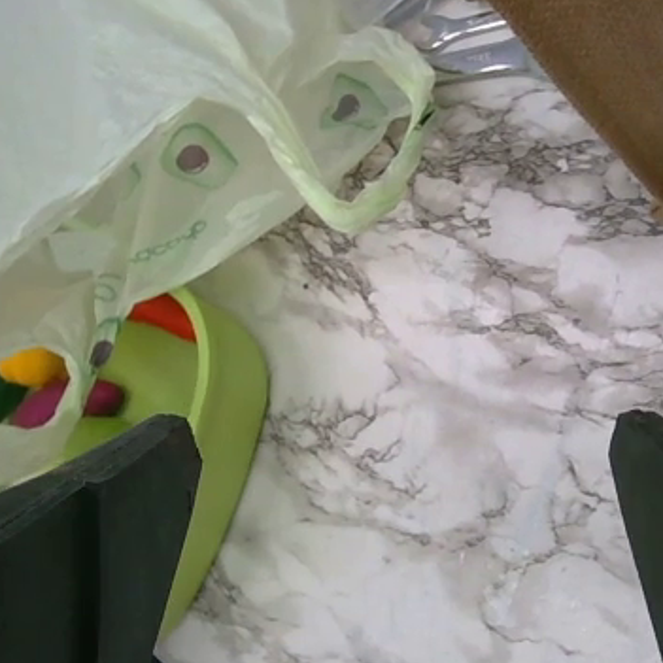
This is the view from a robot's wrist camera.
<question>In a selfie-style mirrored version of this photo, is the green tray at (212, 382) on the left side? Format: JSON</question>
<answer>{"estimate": "no"}</answer>
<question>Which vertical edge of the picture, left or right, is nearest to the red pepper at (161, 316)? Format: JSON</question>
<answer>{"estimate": "left"}</answer>
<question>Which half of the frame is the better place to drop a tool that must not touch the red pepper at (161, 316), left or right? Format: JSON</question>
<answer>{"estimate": "right"}</answer>
